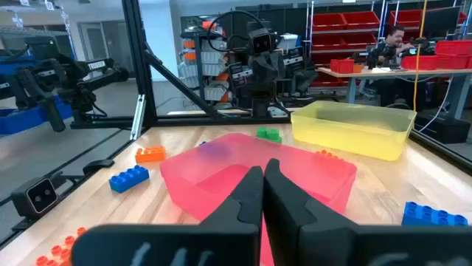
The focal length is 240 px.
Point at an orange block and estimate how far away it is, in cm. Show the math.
Position in the image: (153, 154)
Opposite edges: (136, 155), (164, 153)
Size in the image = √((164 - 136)² + (155 - 153)²) = 28 px
Physical size ≈ 6.4 cm
Distance from the camera = focal length × physical size / size in the image = 240 × 6.4 / 28 = 54.9 cm
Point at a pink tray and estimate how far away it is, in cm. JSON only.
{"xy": [203, 173], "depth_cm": 45.4}
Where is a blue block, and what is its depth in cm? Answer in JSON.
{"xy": [123, 181], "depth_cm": 43.2}
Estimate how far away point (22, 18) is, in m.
3.37
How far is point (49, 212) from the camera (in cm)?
38.5
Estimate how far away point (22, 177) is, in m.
2.37
